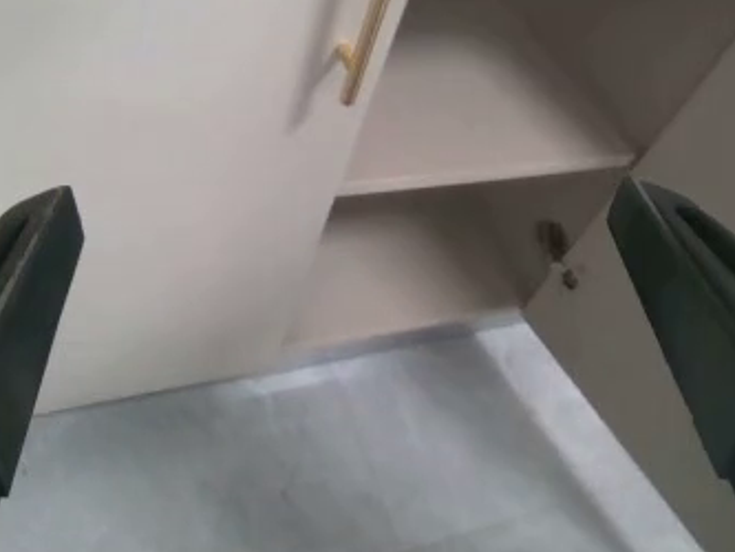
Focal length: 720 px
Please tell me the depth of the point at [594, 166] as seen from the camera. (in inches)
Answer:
32.2 in
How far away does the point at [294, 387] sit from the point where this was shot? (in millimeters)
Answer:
996 mm
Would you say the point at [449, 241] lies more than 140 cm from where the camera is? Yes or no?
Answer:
no
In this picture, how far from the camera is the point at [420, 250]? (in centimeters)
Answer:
103.2 cm
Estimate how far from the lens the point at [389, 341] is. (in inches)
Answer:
40.3 in
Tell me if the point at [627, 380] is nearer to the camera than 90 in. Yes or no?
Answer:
yes
